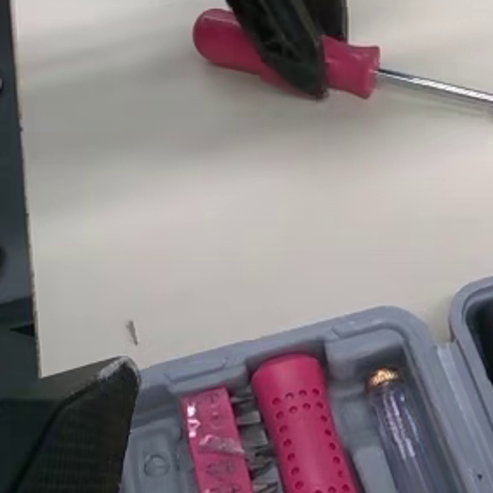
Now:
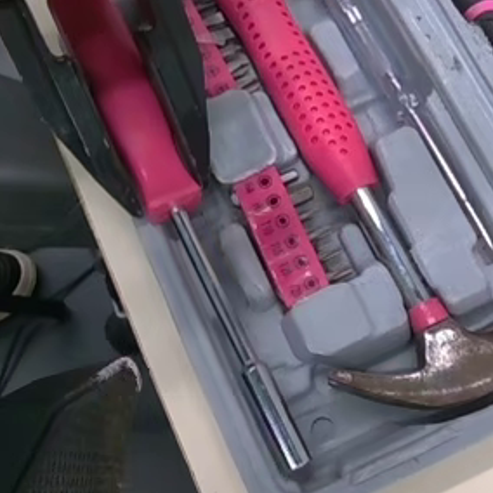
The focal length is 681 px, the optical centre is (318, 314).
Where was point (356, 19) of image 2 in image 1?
[408, 455]
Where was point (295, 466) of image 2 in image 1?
out of view
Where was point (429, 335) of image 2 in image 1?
out of view
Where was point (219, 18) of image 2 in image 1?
[255, 418]
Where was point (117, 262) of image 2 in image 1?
out of view
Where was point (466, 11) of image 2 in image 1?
out of view
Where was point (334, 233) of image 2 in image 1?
out of view
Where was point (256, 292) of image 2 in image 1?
out of view
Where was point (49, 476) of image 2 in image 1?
on the gripper
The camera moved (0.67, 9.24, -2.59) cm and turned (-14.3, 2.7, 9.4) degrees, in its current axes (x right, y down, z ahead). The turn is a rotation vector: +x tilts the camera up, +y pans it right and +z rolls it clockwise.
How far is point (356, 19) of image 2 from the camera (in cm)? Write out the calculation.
Match in image 1: (408, 455)
Lens distortion: small
With the camera's turn undone = (408, 455) rotated by (14.3, -2.7, -9.4) degrees = (382, 270)
Shift in y = 270 − 19 = 251 px
Pixels from centre = 270 − 314 = -44 px
Depth = (focal length × move down − pixels from centre × move ahead) ÷ shift = (681 × 9.24 − (-44) × (-2.59)) ÷ 251 = (6292.44 − 113.96) ÷ 251 = 6178.48 ÷ 251 = 24.6 cm
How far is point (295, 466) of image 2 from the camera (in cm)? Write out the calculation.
Match in image 1: out of view, so can't triangulate
Depth ≈ 20.9 cm
